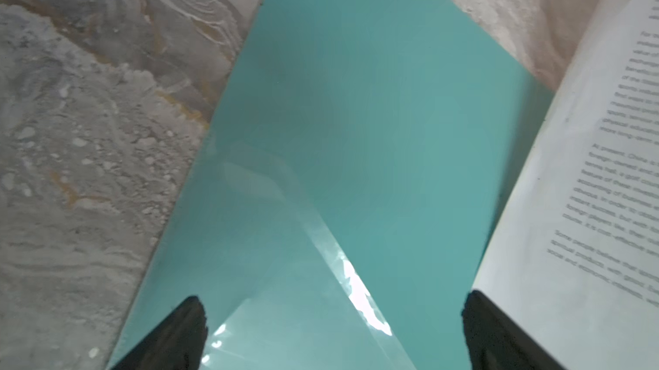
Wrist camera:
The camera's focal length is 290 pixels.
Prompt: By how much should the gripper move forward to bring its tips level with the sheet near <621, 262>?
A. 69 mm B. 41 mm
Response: A.

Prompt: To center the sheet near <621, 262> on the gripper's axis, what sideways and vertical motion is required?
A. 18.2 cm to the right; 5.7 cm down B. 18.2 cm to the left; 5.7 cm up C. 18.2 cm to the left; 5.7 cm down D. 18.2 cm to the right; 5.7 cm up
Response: A.

